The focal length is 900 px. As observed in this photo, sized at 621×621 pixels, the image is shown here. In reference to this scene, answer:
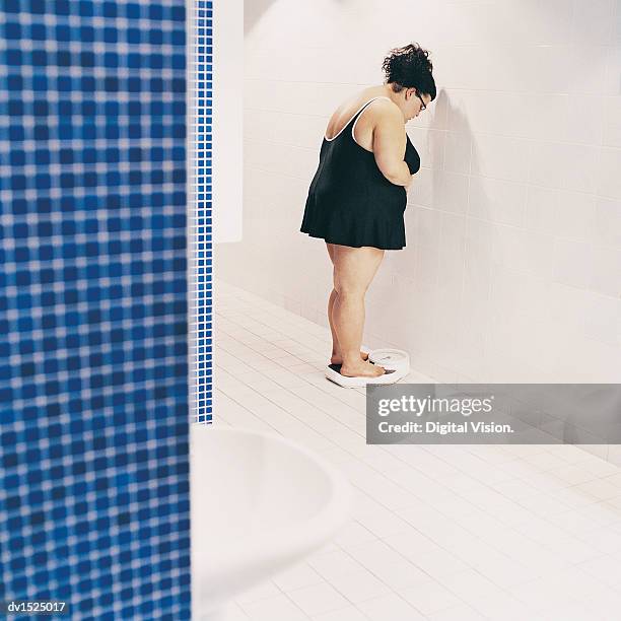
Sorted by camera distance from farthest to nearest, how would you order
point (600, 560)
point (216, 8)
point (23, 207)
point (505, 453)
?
point (505, 453) > point (600, 560) > point (216, 8) > point (23, 207)

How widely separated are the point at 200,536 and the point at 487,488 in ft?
7.09

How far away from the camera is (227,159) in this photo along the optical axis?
256 cm

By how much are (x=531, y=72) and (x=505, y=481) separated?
1775 millimetres

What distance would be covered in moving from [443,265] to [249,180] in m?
2.18

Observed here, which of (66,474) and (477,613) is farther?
(477,613)

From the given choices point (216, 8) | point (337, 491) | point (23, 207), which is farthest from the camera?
point (216, 8)

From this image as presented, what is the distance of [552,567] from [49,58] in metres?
2.61

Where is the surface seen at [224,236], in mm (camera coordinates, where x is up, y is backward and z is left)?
(214, -2615, 249)

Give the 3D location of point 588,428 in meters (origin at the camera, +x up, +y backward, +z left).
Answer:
(-0.51, -3.90, -1.20)

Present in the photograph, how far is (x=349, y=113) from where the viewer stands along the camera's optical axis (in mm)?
4340

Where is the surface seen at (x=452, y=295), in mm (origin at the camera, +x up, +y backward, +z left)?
(75, -4590, -722)

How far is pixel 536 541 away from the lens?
3.13 m

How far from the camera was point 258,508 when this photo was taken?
162 centimetres

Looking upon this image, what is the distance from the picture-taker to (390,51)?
4781mm

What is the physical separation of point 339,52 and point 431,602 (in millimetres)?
3472

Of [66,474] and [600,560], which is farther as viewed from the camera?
[600,560]

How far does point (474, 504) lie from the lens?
3.40m

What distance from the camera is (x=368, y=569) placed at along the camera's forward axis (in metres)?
2.92

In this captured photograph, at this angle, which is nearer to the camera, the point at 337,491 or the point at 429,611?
the point at 337,491

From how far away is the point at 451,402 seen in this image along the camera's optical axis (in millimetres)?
4430

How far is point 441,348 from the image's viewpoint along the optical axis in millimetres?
4711

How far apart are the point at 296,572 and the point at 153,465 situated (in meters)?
2.09
